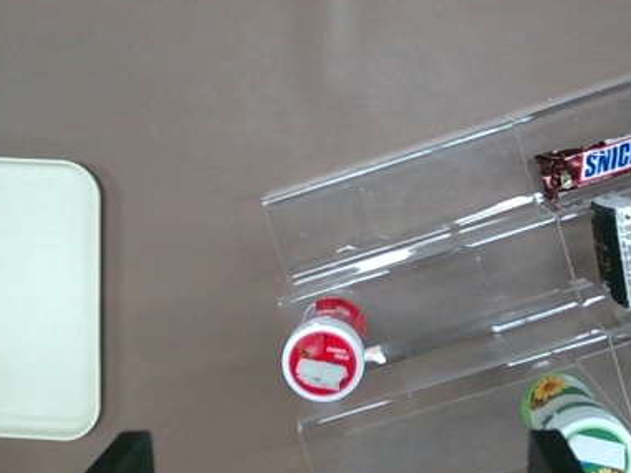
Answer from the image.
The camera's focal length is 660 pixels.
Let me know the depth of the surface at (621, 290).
about 43 centimetres

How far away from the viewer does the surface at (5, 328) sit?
about 65 centimetres

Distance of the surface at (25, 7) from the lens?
about 60 centimetres

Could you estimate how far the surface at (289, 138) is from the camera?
about 58 centimetres

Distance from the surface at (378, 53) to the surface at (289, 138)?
about 11 centimetres

